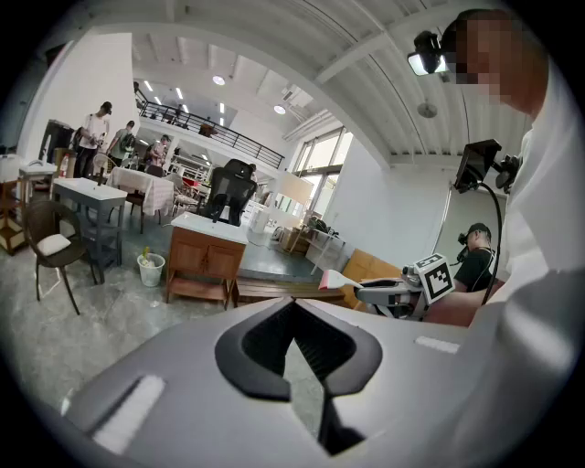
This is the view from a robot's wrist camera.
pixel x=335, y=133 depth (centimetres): 448.5
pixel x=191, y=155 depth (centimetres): 516.3
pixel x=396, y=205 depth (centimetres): 208.7
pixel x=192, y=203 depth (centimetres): 174.0
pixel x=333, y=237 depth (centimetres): 237.0
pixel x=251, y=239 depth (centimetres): 309.8
